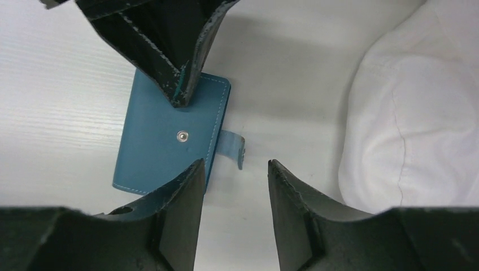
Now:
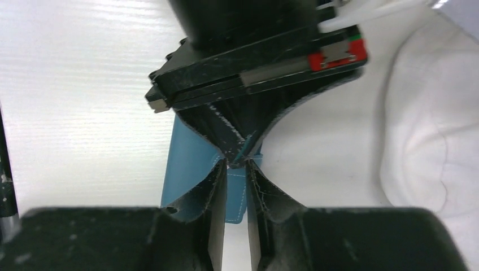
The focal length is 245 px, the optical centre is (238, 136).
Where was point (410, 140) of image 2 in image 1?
[370, 139]
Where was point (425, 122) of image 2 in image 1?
[387, 123]
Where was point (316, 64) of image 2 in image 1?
moved
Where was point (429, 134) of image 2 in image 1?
[390, 136]
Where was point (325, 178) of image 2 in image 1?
hidden
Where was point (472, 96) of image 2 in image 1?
[433, 101]
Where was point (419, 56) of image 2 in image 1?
[386, 55]
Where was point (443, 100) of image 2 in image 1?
[406, 102]
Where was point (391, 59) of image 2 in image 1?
[359, 58]
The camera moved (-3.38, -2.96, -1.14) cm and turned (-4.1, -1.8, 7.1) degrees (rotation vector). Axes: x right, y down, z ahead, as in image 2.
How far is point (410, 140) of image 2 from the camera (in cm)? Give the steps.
Match in image 1: (370, 139)
Lens distortion: small
Corrected for the turn = (370, 139) rotated by (4.1, 1.8, -7.1) degrees = (379, 104)
Shift in y = 104 - 140 = -36 px
Pixels from centre = 104 - 136 = -32 px
Depth = (focal length × move down - pixels from centre × move ahead) / shift = (245 × (-2.96) - (-32) × (-1.14)) / (-36) = (-725.2 - 36.48) / (-36) = -761.68 / (-36) = 21.2 cm
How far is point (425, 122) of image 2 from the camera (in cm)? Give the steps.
Match in image 1: (387, 123)
Lens distortion: small
Corrected for the turn = (387, 123) rotated by (4.1, 1.8, -7.1) degrees = (395, 86)
Shift in y = 86 - 122 = -36 px
Pixels from centre = 86 - 136 = -50 px
Depth = (focal length × move down - pixels from centre × move ahead) / shift = (245 × (-2.96) - (-50) × (-1.14)) / (-36) = (-725.2 - 57) / (-36) = -782.2 / (-36) = 21.7 cm
